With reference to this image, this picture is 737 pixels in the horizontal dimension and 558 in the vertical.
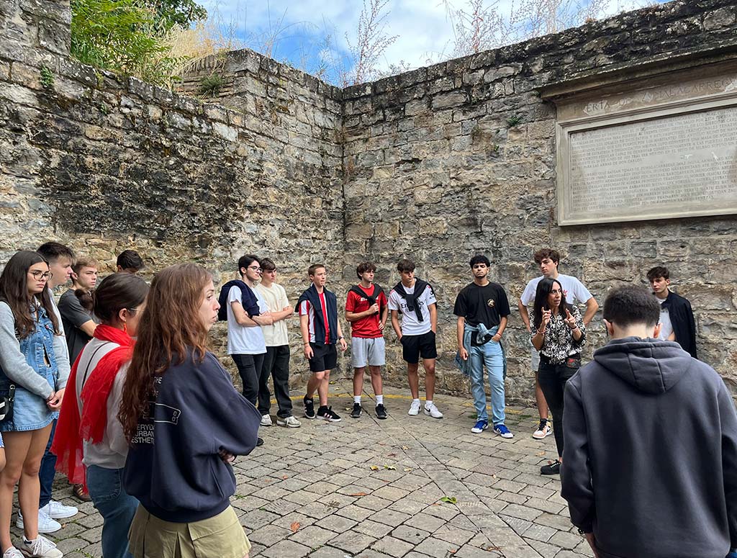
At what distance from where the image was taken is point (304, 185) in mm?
8422

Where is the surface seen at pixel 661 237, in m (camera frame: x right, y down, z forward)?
(3.17, -0.45, 6.36)

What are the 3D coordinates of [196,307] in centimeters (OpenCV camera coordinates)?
(-62, 10, 211)

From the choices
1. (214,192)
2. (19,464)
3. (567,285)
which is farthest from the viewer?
(214,192)

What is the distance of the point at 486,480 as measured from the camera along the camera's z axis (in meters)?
4.63

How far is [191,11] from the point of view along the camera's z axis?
14.2 m

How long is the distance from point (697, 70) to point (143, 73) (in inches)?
234

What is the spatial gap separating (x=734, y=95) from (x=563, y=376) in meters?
3.60

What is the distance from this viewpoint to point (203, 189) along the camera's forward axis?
6922mm

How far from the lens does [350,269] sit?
8.97 meters

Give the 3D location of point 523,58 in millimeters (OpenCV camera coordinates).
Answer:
(1901, -2700, 7219)

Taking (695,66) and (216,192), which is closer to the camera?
(695,66)

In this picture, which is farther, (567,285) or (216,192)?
(216,192)

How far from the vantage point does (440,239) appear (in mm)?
8008

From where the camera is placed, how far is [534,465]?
4.98m

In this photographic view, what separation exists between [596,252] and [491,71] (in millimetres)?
2657

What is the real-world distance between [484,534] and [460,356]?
2744 millimetres

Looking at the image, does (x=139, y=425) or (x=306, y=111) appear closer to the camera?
(x=139, y=425)

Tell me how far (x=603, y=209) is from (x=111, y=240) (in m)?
5.32

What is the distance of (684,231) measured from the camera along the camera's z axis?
6.23 meters

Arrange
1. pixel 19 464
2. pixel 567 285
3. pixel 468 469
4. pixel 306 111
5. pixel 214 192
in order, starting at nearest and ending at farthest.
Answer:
pixel 19 464
pixel 468 469
pixel 567 285
pixel 214 192
pixel 306 111

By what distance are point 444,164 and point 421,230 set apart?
3.12 ft

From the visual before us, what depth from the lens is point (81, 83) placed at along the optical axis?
18.4ft
